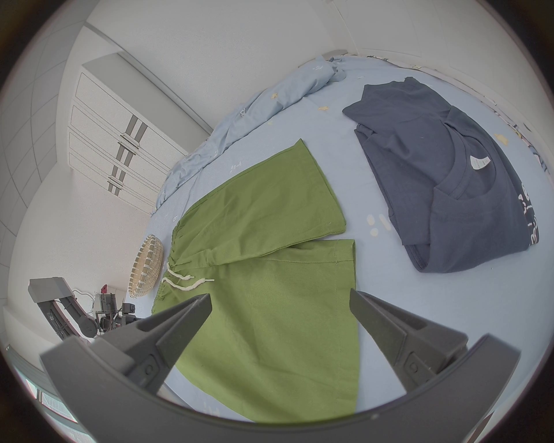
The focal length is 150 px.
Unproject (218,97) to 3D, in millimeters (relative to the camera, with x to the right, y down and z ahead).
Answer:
(-593, -1270, 1197)

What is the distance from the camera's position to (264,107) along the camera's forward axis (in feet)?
1.739

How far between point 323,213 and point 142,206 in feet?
8.682

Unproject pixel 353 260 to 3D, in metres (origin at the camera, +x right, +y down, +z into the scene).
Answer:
(0.089, 0.045, 0.158)

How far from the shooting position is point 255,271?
223 mm

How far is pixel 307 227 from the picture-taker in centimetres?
19.8

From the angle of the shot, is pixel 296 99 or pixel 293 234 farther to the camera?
pixel 296 99

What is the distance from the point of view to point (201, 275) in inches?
10.93

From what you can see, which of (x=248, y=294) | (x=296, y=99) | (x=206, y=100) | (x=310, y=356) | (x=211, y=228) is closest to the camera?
(x=310, y=356)

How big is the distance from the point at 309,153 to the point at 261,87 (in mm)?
1447

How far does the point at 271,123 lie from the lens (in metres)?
0.505

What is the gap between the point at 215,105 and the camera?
1.261m

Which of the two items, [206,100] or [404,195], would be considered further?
[206,100]

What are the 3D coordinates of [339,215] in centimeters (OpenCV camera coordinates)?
(8.4, -0.9, 19.2)

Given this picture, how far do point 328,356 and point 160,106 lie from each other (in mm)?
1917

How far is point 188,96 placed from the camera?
1.122 m

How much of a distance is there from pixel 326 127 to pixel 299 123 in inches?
4.25

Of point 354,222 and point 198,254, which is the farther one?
point 198,254

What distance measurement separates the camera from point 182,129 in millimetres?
1189

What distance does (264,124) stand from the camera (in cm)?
53.9

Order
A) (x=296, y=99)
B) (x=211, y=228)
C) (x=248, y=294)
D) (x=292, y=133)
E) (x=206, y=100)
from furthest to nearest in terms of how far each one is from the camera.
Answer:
(x=206, y=100) → (x=296, y=99) → (x=292, y=133) → (x=211, y=228) → (x=248, y=294)

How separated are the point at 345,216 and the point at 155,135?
1615 millimetres

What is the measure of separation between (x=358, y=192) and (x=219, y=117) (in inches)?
70.21
